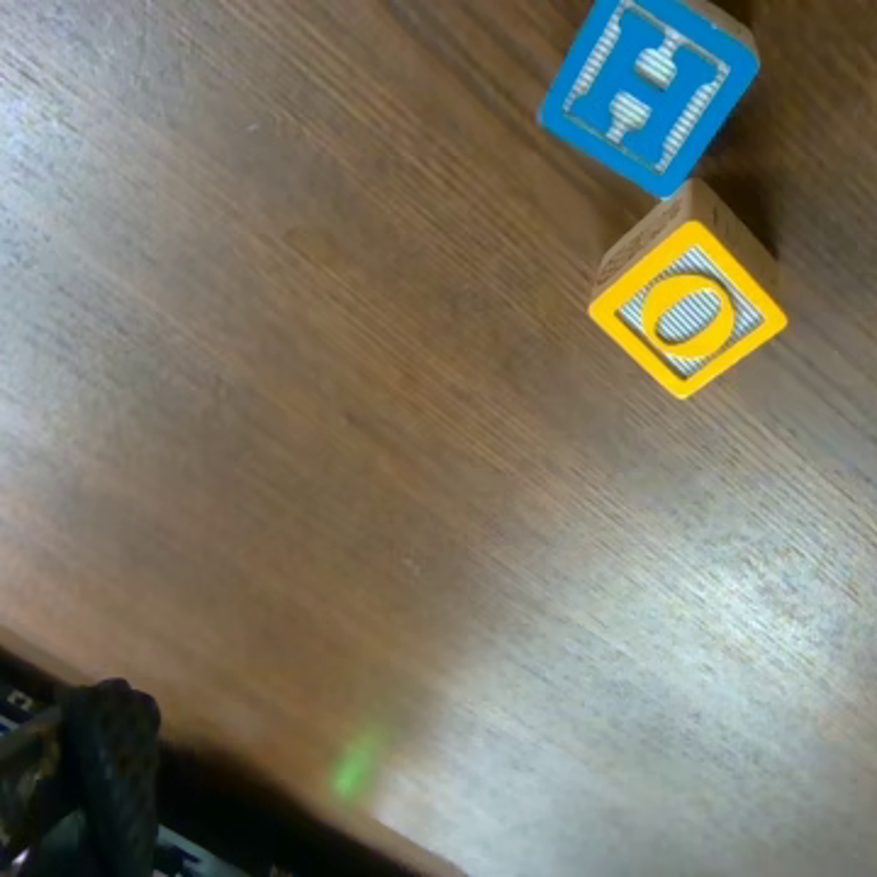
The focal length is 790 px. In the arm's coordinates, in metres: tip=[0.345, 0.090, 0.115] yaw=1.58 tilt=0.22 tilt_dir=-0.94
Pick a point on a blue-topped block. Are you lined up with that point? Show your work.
Blue-topped block: at (661, 64)
Going straight down, the gripper lands at: (620, 362)
Error right in the image: about 0.004 m
Error up in the image: about 0.060 m
Image right, in the arm's axes = (cos(yaw), sin(yaw)) = (cos(1.58), sin(1.58)) = (-0.009, 1.000)
Image up, in the arm's axes = (-sin(yaw), cos(yaw)) = (-1.000, -0.009)
Move = error right * image right + error up * image up = 0.004 * (-0.009, 1.000) + 0.060 * (-1.000, -0.009) = (-0.060, 0.003) m
New position = tip + move = (0.345, 0.090) + (-0.060, 0.003) = (0.285, 0.093) m
Length of the move = sqrt((-0.060)^2 + 0.003^2) = 0.060 m
Lined up (within 0.02 m)? 0.060 >= 0.02, so no
